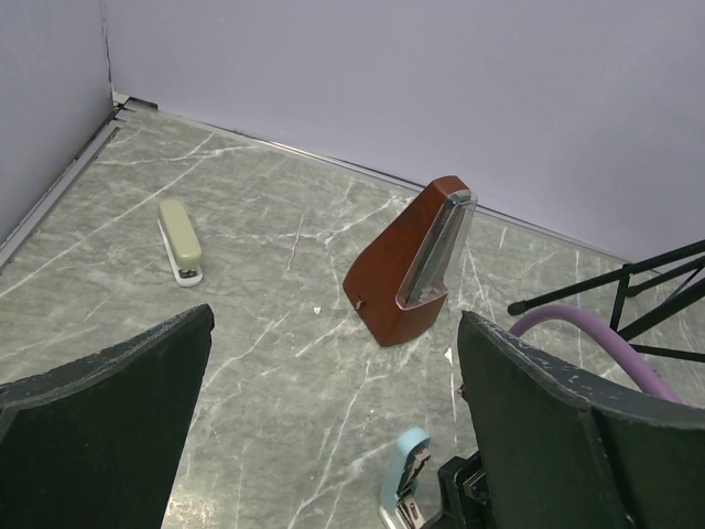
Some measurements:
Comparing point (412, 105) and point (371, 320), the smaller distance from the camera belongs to point (371, 320).
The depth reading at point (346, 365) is 49.4 cm.
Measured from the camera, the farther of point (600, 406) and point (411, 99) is point (411, 99).
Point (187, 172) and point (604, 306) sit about 68.3 cm from each other.
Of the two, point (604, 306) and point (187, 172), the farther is point (604, 306).
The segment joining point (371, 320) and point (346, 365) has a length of 6.4 cm.
